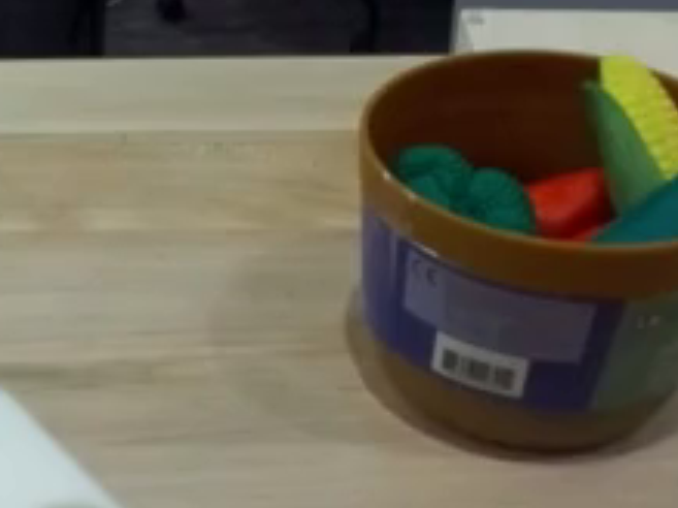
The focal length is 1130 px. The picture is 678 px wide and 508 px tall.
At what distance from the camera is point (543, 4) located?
1442mm

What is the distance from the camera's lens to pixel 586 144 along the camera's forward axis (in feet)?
1.523

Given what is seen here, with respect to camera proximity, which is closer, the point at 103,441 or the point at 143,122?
the point at 103,441

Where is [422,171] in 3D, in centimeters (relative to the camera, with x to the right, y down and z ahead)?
(2.9, -2.9, 40.7)

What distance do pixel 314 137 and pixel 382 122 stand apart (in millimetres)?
170

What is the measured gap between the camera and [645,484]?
0.404 m

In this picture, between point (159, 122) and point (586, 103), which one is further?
point (159, 122)

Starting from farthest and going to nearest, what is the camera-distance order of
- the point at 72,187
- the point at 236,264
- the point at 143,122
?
the point at 143,122 → the point at 72,187 → the point at 236,264

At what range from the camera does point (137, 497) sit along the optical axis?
1.252 feet

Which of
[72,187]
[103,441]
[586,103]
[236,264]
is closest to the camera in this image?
[103,441]

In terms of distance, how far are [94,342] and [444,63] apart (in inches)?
6.96

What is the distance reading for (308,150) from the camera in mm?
581

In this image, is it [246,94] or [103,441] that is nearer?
[103,441]

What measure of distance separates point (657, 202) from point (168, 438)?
186 millimetres

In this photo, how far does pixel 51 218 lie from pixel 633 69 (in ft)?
0.862

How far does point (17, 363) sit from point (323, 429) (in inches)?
4.87

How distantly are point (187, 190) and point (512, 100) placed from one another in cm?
16.7

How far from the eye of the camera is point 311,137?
59.0 cm

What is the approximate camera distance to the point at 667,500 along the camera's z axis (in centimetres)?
39.9

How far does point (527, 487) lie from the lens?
0.398 metres

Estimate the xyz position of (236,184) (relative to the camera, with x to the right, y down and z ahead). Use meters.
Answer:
(-0.051, -0.034, 0.550)

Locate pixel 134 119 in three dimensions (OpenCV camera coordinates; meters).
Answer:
(-0.110, -0.072, 0.598)

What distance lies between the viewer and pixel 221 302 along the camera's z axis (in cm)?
47.3
